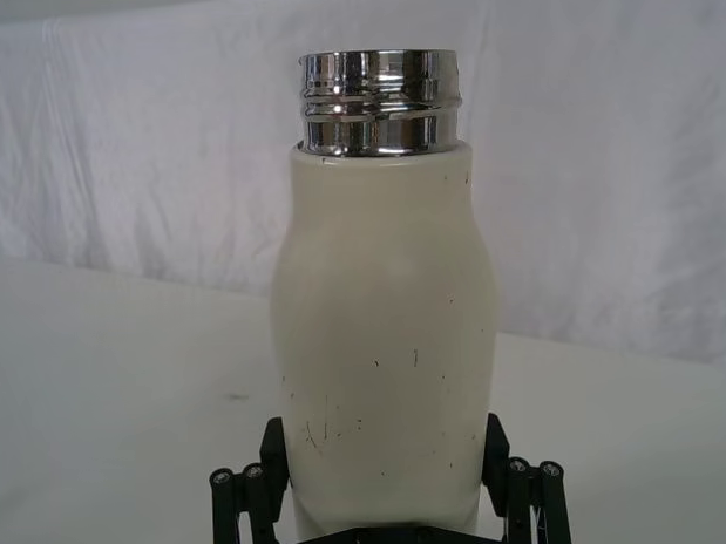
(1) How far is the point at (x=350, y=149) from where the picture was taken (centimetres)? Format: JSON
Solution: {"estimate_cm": 10.8}
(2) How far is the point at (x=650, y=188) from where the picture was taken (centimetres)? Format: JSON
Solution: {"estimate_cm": 40.2}
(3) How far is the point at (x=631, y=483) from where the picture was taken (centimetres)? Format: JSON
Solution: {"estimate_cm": 26.7}
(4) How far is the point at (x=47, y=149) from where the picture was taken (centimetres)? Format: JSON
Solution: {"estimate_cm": 64.7}
